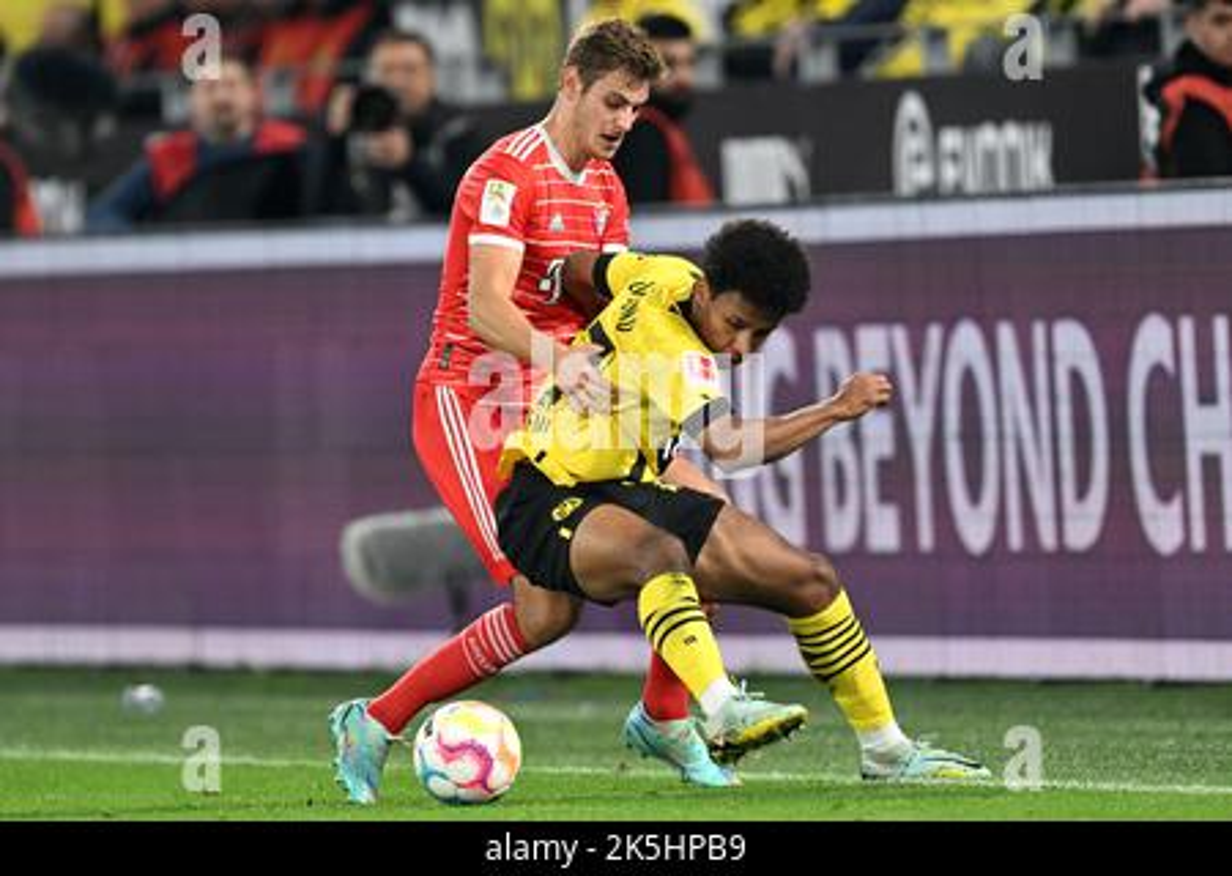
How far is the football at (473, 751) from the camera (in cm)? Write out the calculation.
Edge pixels: (411, 751), (522, 751)
Actual span ≈ 31.2 cm
Apparent span = 522 − 411 = 111 px
Focal length ≈ 3800 px
Distance from the camera = focal length × actual span / apparent span = 3800 × 31.2 / 111 = 1068.1 cm
